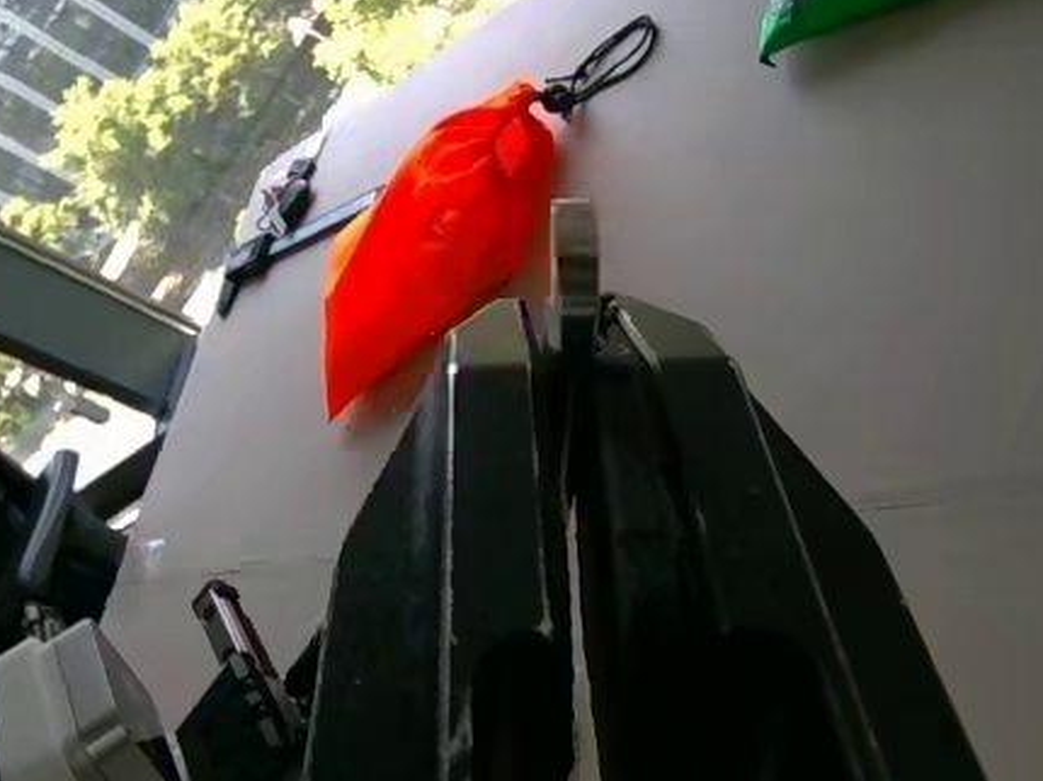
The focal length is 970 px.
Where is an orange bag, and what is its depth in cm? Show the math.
Location: (437, 246)
Edges: (326, 365), (542, 122)
Size in the image = √((542 − 326)² + (365 − 122)²) = 325 px
True size ≈ 18.3 cm
Distance from the camera = focal length × true size / size in the image = 970 × 18.3 / 325 = 54.6 cm
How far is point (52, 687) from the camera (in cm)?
22.6
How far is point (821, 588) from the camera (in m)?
0.061
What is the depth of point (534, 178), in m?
0.512
